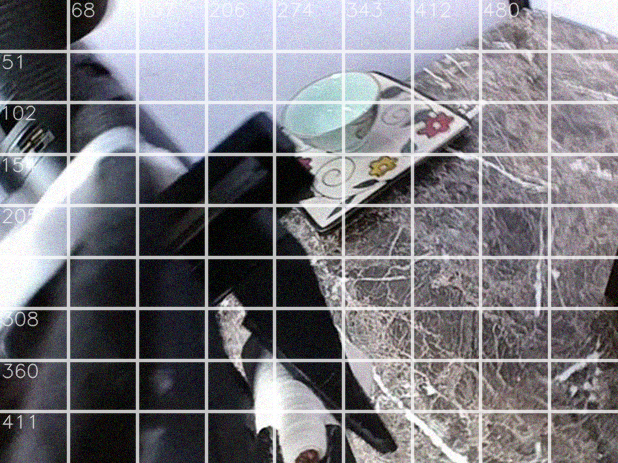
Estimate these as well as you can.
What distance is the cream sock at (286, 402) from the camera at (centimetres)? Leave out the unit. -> 9.7
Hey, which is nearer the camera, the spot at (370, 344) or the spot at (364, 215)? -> spot at (370, 344)
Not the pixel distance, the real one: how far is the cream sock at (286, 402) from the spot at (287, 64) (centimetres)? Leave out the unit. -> 51.2
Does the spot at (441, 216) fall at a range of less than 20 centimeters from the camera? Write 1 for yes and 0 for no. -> 0
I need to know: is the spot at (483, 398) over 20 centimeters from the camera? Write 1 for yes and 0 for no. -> 1
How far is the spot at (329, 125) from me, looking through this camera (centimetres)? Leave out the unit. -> 50.0
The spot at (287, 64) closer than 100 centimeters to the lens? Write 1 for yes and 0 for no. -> 1
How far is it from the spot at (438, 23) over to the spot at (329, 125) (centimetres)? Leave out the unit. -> 27.0
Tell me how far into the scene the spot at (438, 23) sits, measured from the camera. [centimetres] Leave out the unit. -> 57.5
